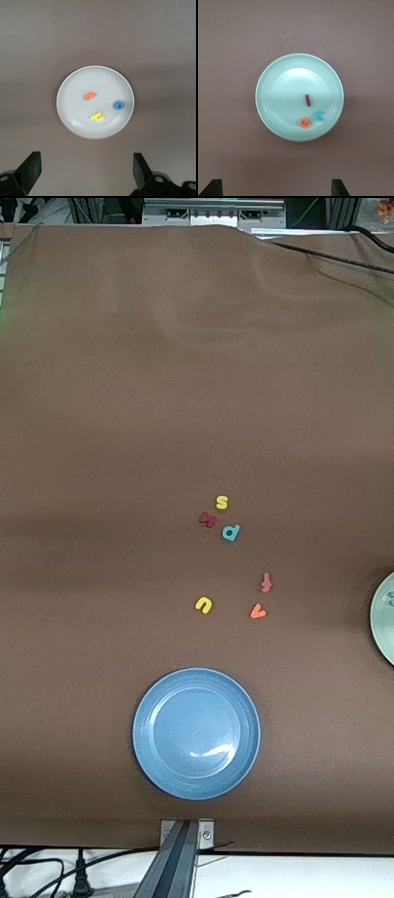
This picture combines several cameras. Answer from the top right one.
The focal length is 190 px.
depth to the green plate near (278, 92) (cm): 43
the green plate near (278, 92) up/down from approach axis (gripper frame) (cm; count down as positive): -9
